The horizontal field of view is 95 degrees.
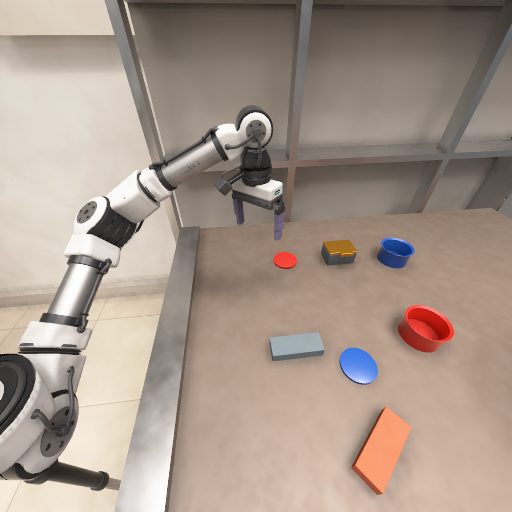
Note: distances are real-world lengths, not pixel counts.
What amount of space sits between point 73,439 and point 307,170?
1825 mm

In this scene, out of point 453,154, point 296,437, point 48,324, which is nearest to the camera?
point 48,324

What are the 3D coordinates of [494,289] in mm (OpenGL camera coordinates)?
(770, -108, -747)

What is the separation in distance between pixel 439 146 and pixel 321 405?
1100 millimetres

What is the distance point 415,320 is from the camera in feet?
2.154

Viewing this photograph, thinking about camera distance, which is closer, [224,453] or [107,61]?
[224,453]

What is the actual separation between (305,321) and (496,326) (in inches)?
20.84

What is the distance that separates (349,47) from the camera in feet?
2.630

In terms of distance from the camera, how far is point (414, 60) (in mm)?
847

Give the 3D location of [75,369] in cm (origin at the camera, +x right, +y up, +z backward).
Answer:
(-30.7, -19.3, -39.3)

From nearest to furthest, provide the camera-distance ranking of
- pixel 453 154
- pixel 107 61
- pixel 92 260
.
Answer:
pixel 92 260
pixel 453 154
pixel 107 61

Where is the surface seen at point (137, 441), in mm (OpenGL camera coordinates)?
(-224, -350, -437)

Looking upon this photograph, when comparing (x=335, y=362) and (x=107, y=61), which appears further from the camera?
(x=107, y=61)

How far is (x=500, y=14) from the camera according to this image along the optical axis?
2.360 feet

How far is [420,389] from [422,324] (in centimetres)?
19.0

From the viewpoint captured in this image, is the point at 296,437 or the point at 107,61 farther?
the point at 107,61

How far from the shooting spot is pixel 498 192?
115.2 centimetres

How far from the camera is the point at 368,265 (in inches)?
32.95

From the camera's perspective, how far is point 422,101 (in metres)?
0.938

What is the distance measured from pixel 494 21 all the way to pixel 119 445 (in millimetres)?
2399

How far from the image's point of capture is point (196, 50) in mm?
761

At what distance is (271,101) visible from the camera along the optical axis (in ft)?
2.879

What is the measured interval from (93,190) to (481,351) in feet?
6.196
